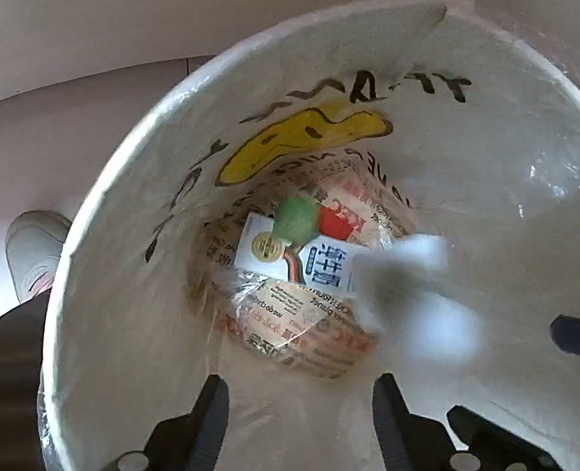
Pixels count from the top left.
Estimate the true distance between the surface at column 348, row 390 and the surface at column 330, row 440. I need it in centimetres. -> 6.9
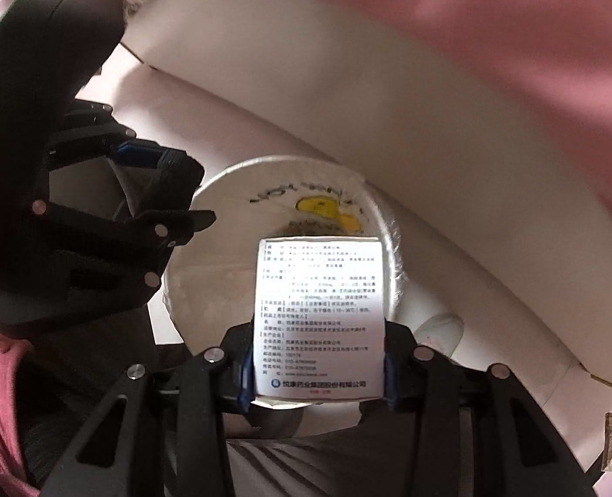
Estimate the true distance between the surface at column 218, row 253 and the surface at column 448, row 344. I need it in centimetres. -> 42.0
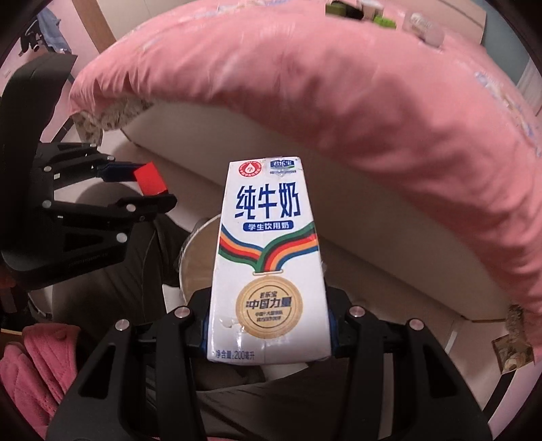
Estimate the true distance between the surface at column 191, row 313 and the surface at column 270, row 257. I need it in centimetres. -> 4.1
